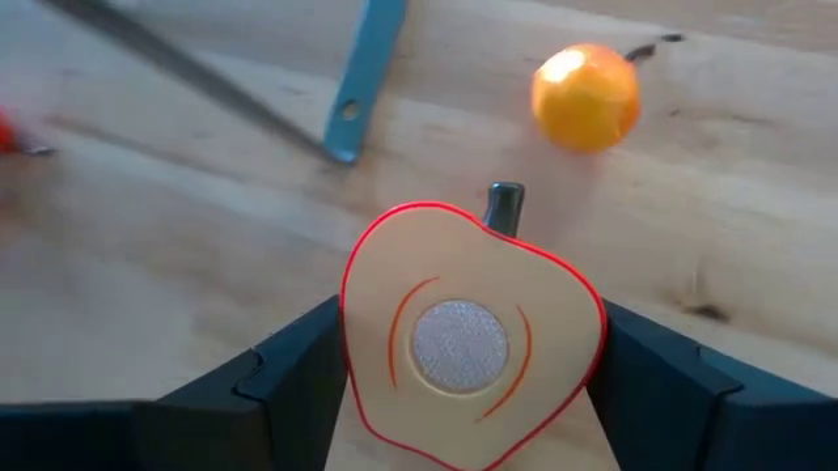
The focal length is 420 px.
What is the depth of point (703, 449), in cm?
6.1
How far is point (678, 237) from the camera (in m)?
0.126
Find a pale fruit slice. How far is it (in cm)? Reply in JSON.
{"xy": [435, 263], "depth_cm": 8.8}
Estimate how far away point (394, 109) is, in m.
0.145
